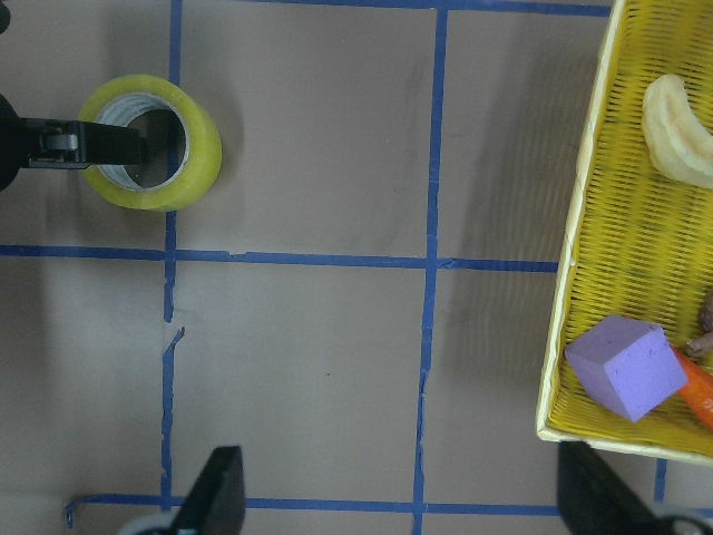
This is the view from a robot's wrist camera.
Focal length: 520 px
Tell me how far into the scene the spot at pixel (309,18) sits, measured from the camera. Roughly is fine.
47 cm
Quick check: how far is the spot at pixel (66,242) from the spot at pixel (453,214)? Roughly is fine.
36 cm
What's the z-distance of the spot at pixel (212,498) from the camera? Roughly is fine.
12 cm
how far away is the spot at pixel (618,352) from the camera in this shot
Roughly is fine.
42 cm
Can you tell how far the spot at pixel (178,476) is from the camera? Roughly is fine.
50 cm
Estimate how far from the lens the spot at pixel (485,254) is. Roughly is fine.
49 cm
What's the z-distance of the spot at pixel (66,242) from the camera? Roughly is fine.
48 cm
Where along the depth axis is the spot at pixel (453,214), counting from the camera? Roughly is fine.
48 cm
